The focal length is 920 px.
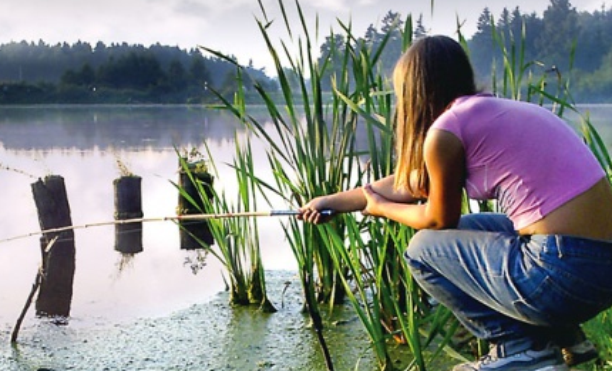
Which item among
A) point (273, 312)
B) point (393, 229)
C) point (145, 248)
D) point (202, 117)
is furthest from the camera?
point (202, 117)

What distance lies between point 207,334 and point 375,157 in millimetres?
1463

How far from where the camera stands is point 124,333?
15.4 feet

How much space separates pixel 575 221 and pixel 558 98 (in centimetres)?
116

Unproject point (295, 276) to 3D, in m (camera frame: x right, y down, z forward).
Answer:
(-0.07, 0.57, 5.78)

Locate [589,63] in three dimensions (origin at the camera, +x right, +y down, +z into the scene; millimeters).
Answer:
(20778, -8961, 67640)

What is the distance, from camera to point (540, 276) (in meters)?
2.09

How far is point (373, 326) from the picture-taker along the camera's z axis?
3.33 metres

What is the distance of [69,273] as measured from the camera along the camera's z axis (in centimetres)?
696

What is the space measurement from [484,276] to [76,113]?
60.5 m

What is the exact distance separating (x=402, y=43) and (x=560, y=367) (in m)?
1.56

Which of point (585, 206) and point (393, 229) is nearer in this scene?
point (585, 206)

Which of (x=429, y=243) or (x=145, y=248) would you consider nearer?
(x=429, y=243)

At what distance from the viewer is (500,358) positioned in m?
2.26

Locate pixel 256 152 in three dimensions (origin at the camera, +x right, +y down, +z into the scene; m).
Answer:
(-1.20, -0.80, 22.40)

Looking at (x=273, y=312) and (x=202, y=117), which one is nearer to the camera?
(x=273, y=312)

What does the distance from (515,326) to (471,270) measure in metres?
0.21

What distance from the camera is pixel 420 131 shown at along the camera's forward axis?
2.28 meters

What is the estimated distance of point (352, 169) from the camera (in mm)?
3999

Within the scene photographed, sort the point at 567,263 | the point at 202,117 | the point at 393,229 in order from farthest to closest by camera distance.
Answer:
the point at 202,117
the point at 393,229
the point at 567,263

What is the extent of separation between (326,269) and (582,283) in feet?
7.74

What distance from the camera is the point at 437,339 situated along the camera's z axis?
3859 mm

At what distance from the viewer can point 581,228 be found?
209 cm
